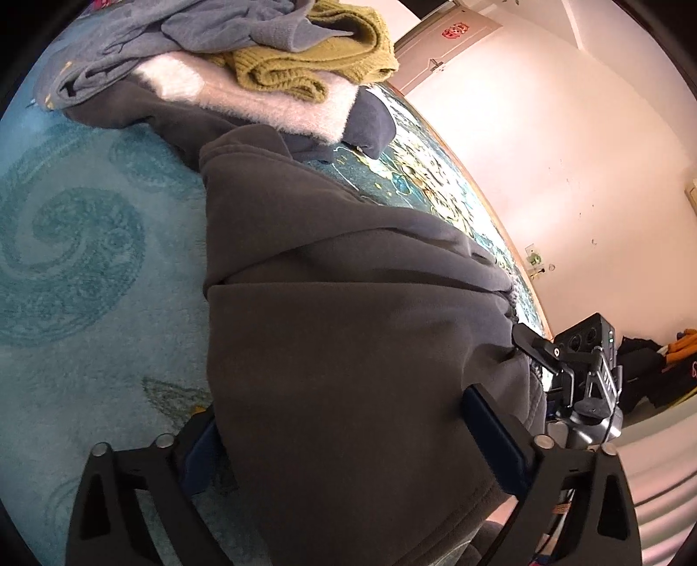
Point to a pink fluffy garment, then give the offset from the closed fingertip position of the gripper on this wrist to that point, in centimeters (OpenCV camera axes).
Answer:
[270, 100], offset (-6.6, -20.1, 3.4)

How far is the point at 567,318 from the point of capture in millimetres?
1489

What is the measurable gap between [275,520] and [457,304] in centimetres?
13.1

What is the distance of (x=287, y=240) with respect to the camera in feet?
0.361

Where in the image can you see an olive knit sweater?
[314,57]

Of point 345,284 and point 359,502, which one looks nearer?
point 359,502

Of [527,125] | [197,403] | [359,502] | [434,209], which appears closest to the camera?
[359,502]

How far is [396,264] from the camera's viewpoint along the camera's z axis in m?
0.128

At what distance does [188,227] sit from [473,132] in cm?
251.8

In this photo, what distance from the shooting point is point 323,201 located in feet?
0.386

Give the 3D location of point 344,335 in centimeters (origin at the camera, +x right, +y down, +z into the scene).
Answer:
(-0.3, 1.2, 10.5)

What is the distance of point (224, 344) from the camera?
0.314 ft

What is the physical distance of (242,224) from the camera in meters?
0.109

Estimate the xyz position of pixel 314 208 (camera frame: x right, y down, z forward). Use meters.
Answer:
(-0.017, -0.044, 0.115)

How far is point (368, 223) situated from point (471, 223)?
53.8cm

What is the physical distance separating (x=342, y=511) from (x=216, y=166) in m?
0.169

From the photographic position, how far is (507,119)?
1.568 meters

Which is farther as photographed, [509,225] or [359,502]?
[509,225]

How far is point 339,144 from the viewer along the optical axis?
303 mm

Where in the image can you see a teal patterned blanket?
[78, 261]
